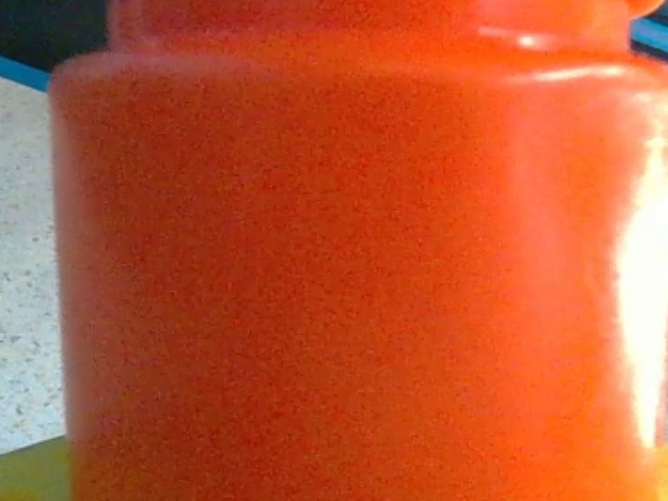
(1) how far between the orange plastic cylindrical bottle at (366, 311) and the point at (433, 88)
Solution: Approx. 1.5 cm.
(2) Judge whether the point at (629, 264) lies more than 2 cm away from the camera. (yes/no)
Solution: Yes.
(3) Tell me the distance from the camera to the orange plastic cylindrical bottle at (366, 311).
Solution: Approx. 4.7 cm.
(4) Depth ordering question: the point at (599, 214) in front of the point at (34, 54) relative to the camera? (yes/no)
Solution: Yes.
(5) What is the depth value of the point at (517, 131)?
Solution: Approx. 4.5 cm.
